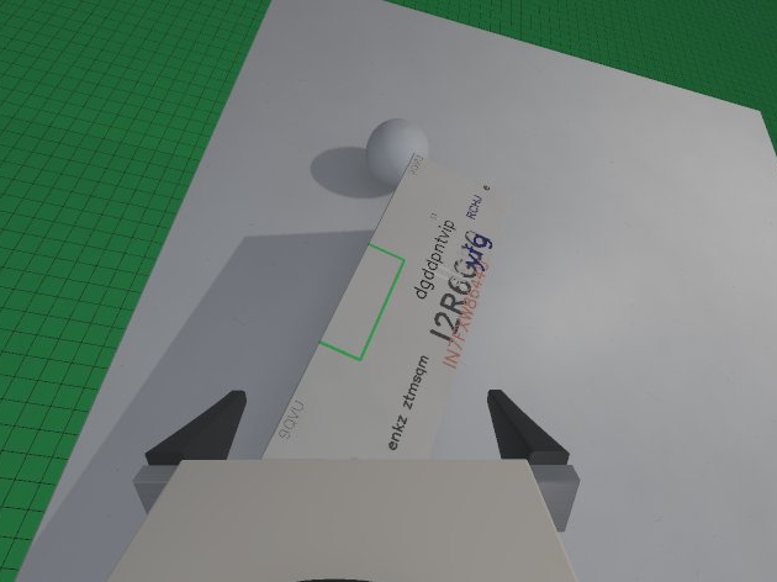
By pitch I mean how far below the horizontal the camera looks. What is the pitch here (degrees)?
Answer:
66
